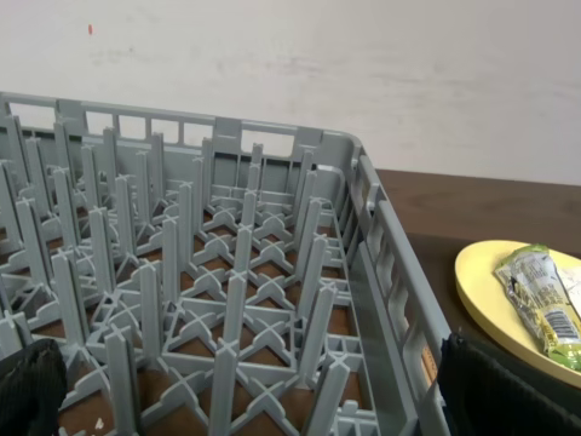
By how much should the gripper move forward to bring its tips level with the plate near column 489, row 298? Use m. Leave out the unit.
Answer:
0.224
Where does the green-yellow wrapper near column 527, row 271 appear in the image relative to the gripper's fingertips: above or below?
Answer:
above
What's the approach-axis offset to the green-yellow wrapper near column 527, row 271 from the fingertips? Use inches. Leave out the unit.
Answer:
9.2
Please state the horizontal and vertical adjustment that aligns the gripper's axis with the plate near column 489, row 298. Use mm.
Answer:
227 to the right, then 155 down
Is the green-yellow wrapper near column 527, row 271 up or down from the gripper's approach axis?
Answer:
down
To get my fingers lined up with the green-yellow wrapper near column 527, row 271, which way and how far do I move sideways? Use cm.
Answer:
26.1 to the right
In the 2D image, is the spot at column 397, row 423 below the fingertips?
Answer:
yes
